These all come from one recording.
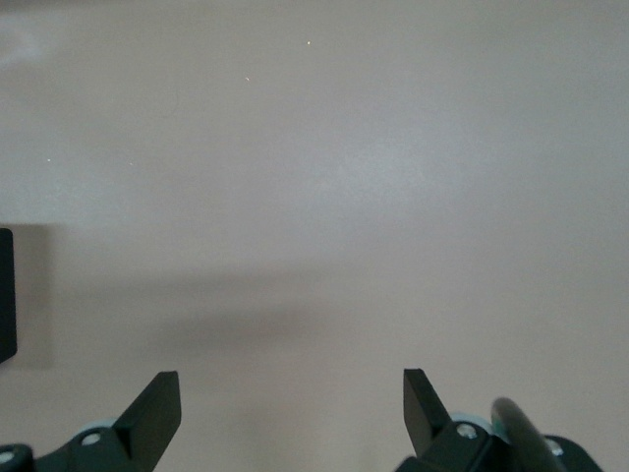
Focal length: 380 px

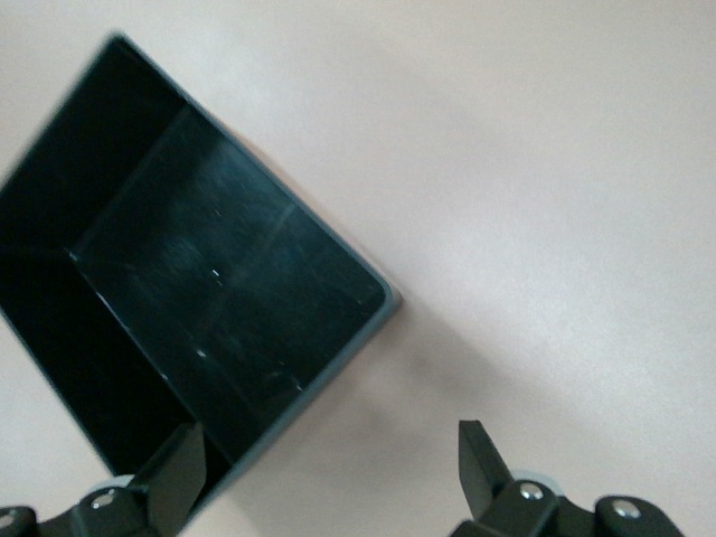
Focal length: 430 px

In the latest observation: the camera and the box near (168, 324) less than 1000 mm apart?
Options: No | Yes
Yes
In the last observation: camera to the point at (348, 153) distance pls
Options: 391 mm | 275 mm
391 mm
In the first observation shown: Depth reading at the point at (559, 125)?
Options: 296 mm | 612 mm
612 mm
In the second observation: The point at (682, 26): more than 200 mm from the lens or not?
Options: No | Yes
Yes
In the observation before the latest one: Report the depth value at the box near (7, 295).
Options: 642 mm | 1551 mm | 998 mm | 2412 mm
642 mm
